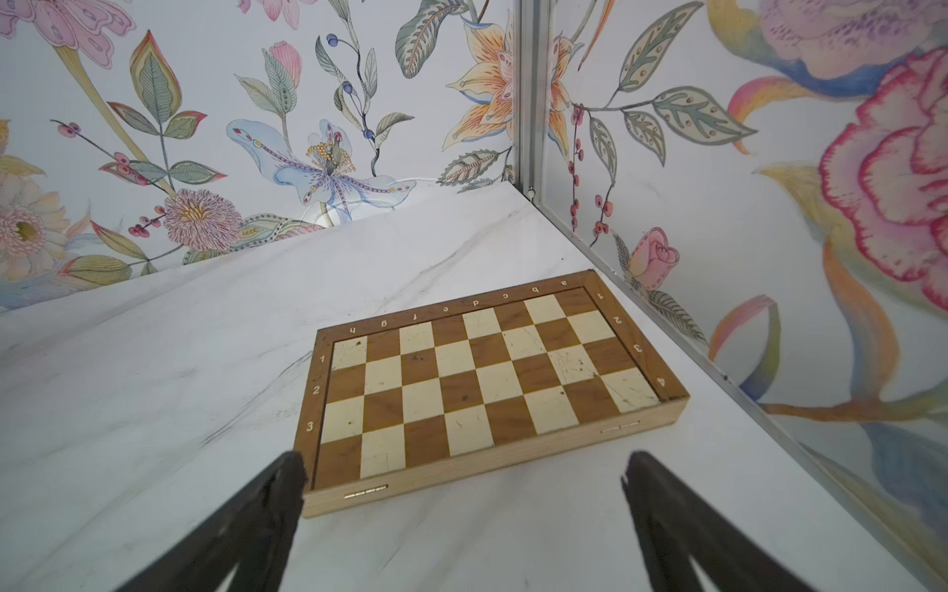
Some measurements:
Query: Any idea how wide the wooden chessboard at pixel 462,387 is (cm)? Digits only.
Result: 12.3
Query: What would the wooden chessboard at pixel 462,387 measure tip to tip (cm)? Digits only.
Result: 24.0
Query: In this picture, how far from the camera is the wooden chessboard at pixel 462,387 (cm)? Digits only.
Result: 22.2
